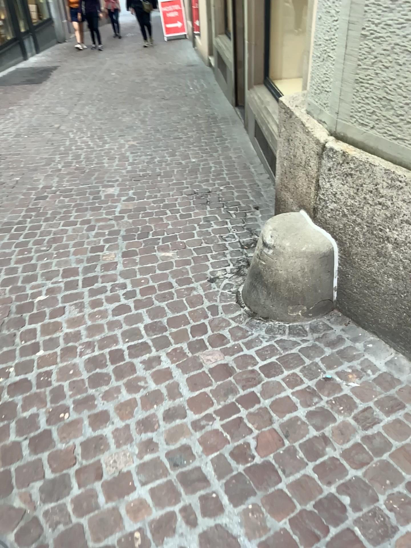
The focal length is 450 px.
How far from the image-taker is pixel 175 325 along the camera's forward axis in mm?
2145

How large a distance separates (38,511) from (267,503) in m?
0.72

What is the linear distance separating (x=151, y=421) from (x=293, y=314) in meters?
0.80

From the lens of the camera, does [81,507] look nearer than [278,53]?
Yes

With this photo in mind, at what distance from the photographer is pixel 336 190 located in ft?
6.18

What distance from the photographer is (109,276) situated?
257 centimetres

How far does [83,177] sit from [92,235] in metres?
1.15

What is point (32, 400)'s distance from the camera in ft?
6.01

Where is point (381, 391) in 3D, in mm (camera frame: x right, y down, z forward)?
(654, 458, 1684)

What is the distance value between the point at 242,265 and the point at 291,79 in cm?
250

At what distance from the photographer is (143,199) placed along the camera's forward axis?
11.3ft

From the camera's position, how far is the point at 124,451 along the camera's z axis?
62.4 inches

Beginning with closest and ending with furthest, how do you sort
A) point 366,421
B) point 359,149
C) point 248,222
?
1. point 366,421
2. point 359,149
3. point 248,222

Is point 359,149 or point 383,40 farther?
point 359,149

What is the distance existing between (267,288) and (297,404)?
0.57 meters

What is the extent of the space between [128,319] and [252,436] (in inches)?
35.7

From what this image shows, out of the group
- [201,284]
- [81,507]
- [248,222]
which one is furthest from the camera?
[248,222]

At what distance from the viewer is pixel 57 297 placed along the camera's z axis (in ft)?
8.03

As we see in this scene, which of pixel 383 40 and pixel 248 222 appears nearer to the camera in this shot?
pixel 383 40

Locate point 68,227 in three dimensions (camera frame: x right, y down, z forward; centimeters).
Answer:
(-95, -29, 316)

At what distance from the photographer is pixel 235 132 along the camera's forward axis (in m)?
4.70

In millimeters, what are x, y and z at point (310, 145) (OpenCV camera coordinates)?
(464, -537, 1993)

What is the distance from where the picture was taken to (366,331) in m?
1.96
